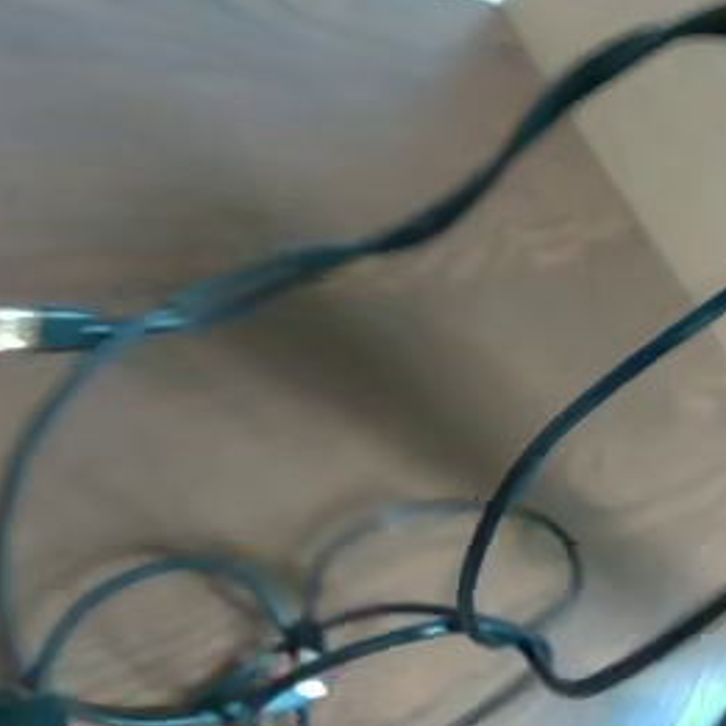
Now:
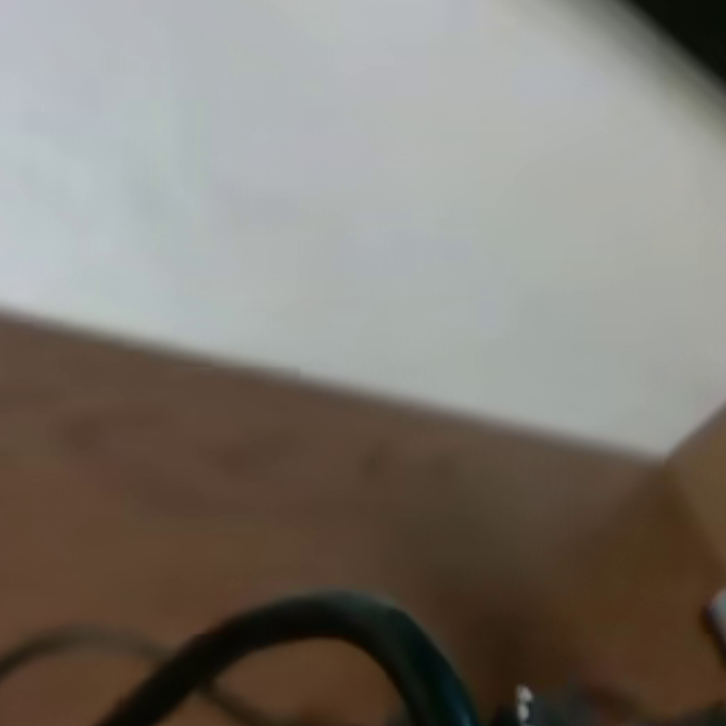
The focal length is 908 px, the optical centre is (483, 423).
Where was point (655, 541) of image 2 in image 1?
[489, 89]
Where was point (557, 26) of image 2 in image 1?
out of view
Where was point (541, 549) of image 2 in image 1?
[351, 91]
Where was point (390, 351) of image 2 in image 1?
out of view
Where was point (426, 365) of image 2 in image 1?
out of view
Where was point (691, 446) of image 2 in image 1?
out of view
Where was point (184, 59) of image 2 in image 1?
out of view
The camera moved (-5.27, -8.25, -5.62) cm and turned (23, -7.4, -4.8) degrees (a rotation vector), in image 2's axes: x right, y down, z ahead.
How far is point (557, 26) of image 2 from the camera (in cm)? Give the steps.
Same point in image 1: out of view, so can't triangulate
Estimated depth ≈ 61.4 cm
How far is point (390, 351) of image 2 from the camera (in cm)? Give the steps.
Same point in image 1: out of view, so can't triangulate
Estimated depth ≈ 80.0 cm
